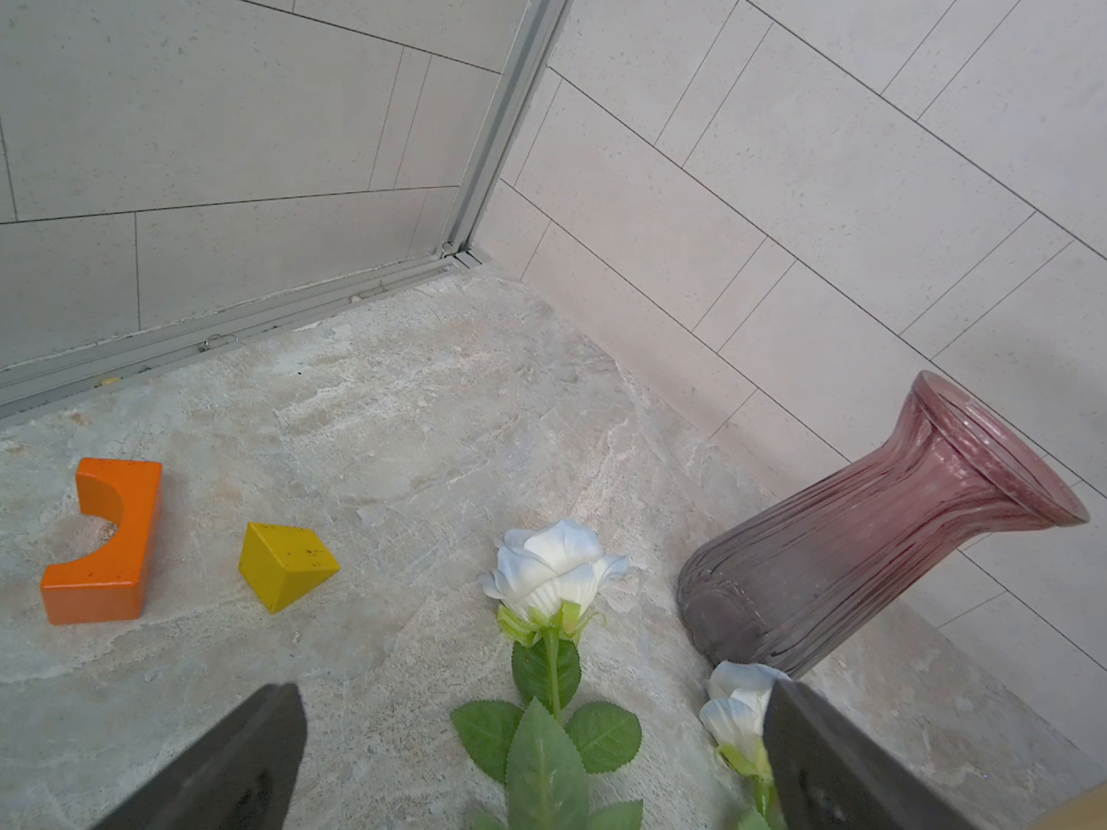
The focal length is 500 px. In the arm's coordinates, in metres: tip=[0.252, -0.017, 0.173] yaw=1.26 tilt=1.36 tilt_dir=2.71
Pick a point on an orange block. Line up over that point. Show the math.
Orange block: at (92, 590)
Going straight down, the gripper lands: below the image
Offset right in the image ~ -0.118 m
Offset up in the image ~ 0.068 m
Image right, in the arm's axes = (cos(yaw), sin(yaw)) = (cos(1.26), sin(1.26)) = (0.306, 0.952)
Image up, in the arm's axes = (-sin(yaw), cos(yaw)) = (-0.952, 0.306)
Move = offset right * image right + offset up * image up = -0.118 * (0.306, 0.952) + 0.068 * (-0.952, 0.306) = (-0.101, -0.092) m
New position = tip + move = (0.252, -0.017) + (-0.101, -0.092) = (0.151, -0.109) m
Length of the move = sqrt((-0.101)**2 + (-0.092)**2) = 0.137 m
Lined up before moving (within 0.02 m)? 0.137 >= 0.02, so no
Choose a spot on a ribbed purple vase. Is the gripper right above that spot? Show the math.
Ribbed purple vase: at (792, 578)
Going straight down, the gripper lands: below the image
Offset right in the image ~ 0.230 m
Offset up in the image ~ 0.136 m
Image right, in the arm's axes = (cos(yaw), sin(yaw)) = (cos(1.26), sin(1.26)) = (0.306, 0.952)
Image up, in the arm's axes = (-sin(yaw), cos(yaw)) = (-0.952, 0.306)
Move = offset right * image right + offset up * image up = 0.230 * (0.306, 0.952) + 0.136 * (-0.952, 0.306) = (-0.059, 0.261) m
New position = tip + move = (0.252, -0.017) + (-0.059, 0.261) = (0.193, 0.244) m
Length of the move = sqrt((-0.059)**2 + 0.261**2) = 0.268 m
Lined up (within 0.02 m)? 0.268 >= 0.02, so no
